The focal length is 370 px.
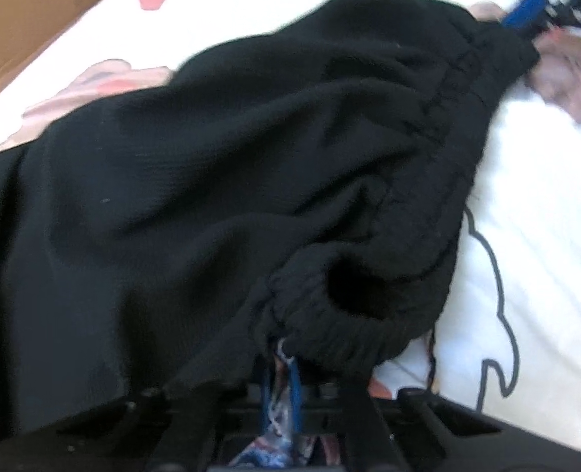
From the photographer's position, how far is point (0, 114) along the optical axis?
302 mm

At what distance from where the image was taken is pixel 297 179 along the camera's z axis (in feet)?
0.61

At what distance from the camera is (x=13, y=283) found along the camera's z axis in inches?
7.41

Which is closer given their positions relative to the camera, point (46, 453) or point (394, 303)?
point (46, 453)

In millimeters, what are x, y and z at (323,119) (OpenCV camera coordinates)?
(17, -61, 187)

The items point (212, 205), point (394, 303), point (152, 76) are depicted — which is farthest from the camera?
point (152, 76)

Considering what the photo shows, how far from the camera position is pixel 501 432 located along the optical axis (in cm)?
6.2

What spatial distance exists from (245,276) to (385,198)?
8.1cm

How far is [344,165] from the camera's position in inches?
7.40

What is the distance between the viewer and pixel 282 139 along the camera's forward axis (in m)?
0.18

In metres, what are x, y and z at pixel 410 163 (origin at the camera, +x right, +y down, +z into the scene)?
(0.066, -0.041, 0.196)

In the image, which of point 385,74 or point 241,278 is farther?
point 385,74

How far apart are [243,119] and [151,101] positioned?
0.05 metres

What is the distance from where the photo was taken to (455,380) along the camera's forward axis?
0.498 feet

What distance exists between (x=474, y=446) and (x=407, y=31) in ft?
0.82

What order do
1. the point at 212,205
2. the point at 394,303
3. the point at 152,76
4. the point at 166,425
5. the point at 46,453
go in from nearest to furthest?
the point at 46,453 < the point at 166,425 < the point at 394,303 < the point at 212,205 < the point at 152,76

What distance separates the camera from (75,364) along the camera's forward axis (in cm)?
16.4

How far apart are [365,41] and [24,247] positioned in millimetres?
261

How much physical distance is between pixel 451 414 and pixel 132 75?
1.077 ft

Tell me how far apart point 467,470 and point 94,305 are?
0.562ft

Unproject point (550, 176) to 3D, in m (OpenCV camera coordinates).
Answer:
(0.168, -0.043, 0.196)

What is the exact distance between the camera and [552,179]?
0.20m
